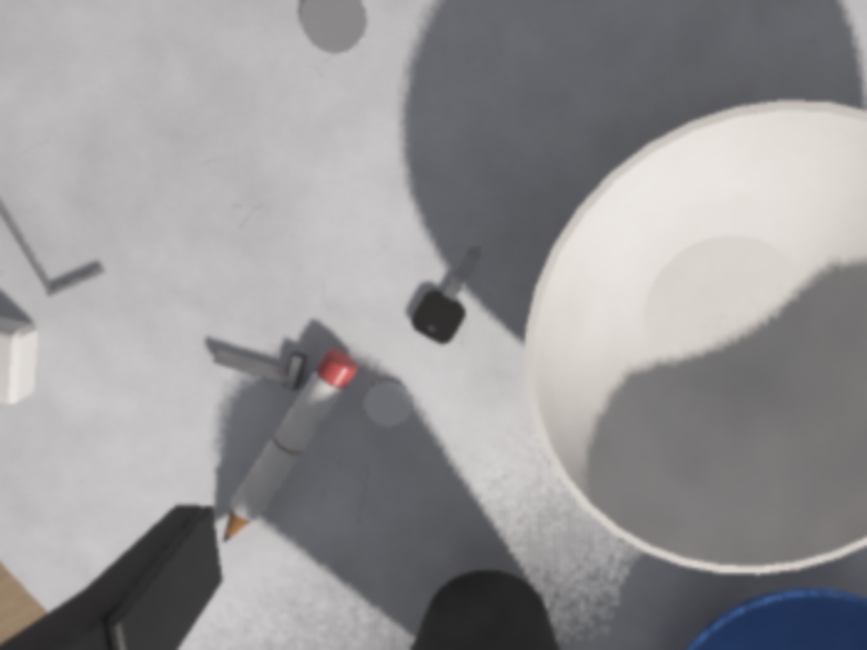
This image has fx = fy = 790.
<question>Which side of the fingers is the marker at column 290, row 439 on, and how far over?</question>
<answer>The left/right displacement of the marker at column 290, row 439 relative to the tool tip is 11.2 centimetres left.</answer>
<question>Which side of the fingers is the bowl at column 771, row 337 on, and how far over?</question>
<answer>The left/right displacement of the bowl at column 771, row 337 relative to the tool tip is 9.2 centimetres right.</answer>
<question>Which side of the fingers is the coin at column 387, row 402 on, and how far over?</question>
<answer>The left/right displacement of the coin at column 387, row 402 relative to the tool tip is 7.2 centimetres left.</answer>
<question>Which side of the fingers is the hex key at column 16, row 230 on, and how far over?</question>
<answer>The left/right displacement of the hex key at column 16, row 230 relative to the tool tip is 21.8 centimetres left.</answer>
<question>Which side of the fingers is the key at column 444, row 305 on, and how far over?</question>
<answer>The left/right displacement of the key at column 444, row 305 relative to the tool tip is 4.6 centimetres left.</answer>
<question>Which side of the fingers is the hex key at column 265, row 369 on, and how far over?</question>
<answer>The left/right displacement of the hex key at column 265, row 369 relative to the tool tip is 12.2 centimetres left.</answer>
